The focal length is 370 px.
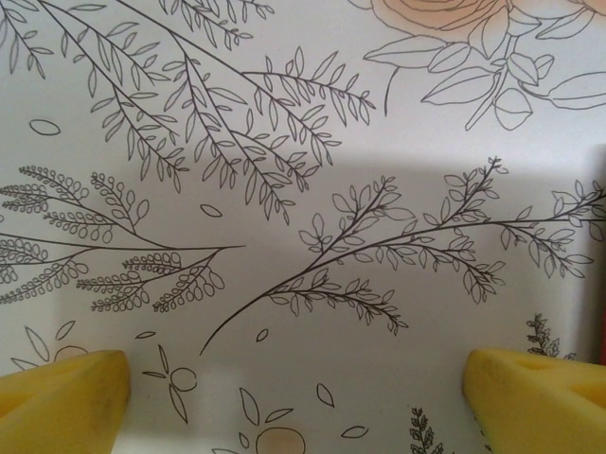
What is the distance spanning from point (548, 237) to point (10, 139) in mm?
137

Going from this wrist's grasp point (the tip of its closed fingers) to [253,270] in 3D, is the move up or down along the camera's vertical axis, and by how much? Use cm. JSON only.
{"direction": "up", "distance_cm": 2.4}

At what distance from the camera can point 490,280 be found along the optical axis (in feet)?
0.30

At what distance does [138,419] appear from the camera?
0.10 meters

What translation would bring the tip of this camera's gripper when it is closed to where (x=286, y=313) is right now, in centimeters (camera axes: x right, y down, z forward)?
(-0.7, -1.3, -0.1)

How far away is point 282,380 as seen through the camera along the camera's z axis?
0.308ft

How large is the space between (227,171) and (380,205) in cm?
3.9

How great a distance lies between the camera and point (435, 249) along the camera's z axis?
0.298 ft

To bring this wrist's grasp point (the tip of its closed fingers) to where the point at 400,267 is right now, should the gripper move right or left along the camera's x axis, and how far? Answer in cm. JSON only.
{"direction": "right", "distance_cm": 2.1}

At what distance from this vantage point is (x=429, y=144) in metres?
0.09

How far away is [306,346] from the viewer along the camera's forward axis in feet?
0.30

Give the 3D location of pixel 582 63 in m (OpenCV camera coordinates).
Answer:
(0.066, -0.039, 0.087)

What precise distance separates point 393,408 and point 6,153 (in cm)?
11.8

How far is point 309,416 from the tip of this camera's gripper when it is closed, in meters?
0.01

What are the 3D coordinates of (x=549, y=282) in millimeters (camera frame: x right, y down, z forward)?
(60, 14, 90)

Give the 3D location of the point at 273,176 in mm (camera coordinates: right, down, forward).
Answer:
(-8, -13, 91)

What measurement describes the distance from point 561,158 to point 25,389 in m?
0.13

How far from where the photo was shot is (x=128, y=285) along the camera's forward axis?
9.4 centimetres

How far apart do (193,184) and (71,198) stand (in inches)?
1.26

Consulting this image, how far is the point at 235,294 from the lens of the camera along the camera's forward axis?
0.305 feet

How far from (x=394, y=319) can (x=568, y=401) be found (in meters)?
0.04

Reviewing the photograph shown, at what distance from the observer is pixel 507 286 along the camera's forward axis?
91mm
